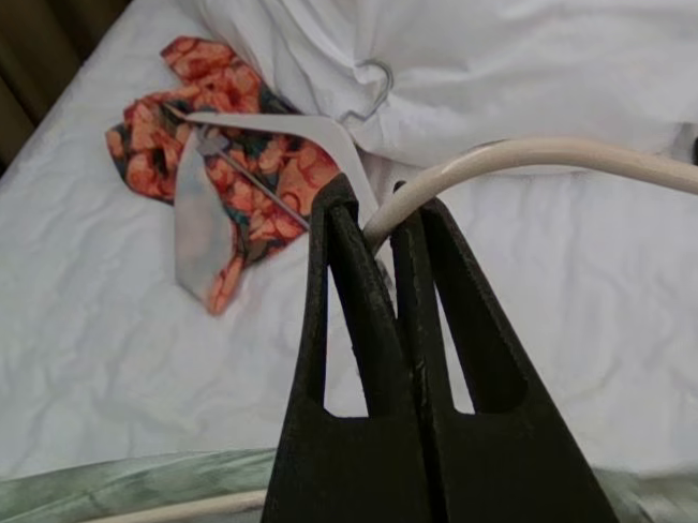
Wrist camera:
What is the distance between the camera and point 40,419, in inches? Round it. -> approximately 32 inches
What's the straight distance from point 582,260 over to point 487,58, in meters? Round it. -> approximately 0.27 meters
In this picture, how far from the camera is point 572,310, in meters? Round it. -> approximately 0.81 meters
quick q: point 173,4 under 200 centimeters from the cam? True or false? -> true
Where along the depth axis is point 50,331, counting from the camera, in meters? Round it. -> approximately 0.88 meters
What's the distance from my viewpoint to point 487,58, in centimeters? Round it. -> approximately 81 centimeters
